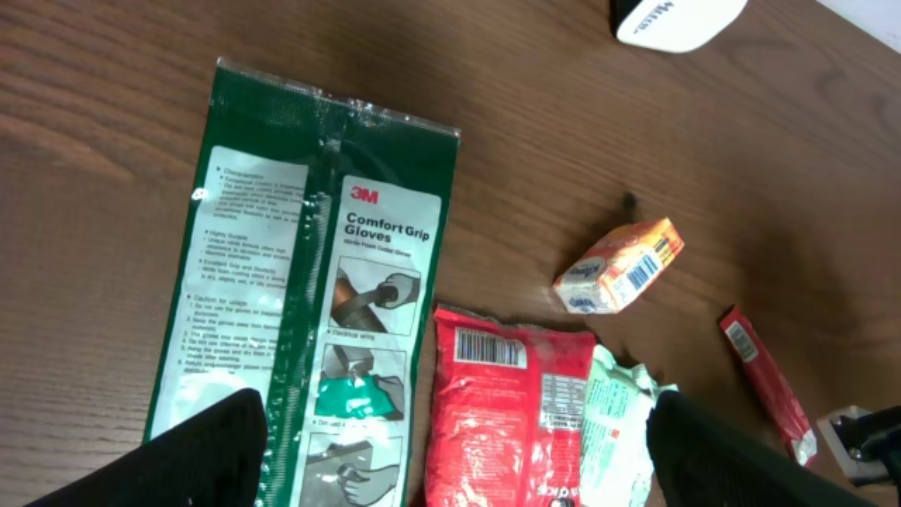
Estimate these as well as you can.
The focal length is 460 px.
Which way should you move, and how far in each direction, so you point directly at the white barcode scanner? Reply in plain English.
Answer: 0.160 m right and 0.077 m up in the gripper's own frame.
Would a move to the left bring the gripper in line with the small orange box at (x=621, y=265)?
Answer: Nope.
Would the white barcode scanner remain out ahead of the end effector after it moves 0.23 m forward?
Answer: Yep.
Could you estimate how far the red stick packet at (x=762, y=371) is from the fingertips of the gripper? Reply in plain English.
Answer: 0.376 m away.
